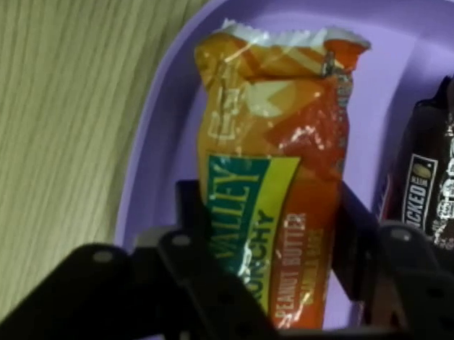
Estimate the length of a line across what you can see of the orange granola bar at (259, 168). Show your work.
Physical size ≈ 3.9 cm
Edge pixels: (197, 158), (338, 182)
Size in pixels = sqrt((338 - 197)^2 + (182 - 158)^2) = 143 px
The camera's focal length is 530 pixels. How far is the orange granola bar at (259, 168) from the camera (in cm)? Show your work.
Distance from the camera = focal length * physical size / size in pixels = 530 * 3.9 / 143 = 14.5 cm
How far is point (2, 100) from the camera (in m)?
0.21
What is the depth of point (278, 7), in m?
0.21
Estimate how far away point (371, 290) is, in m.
0.12
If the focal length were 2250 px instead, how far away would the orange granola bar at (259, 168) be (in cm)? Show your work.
Distance from the camera = focal length * physical size / size in pixels = 2250 * 3.9 / 143 = 61.4 cm
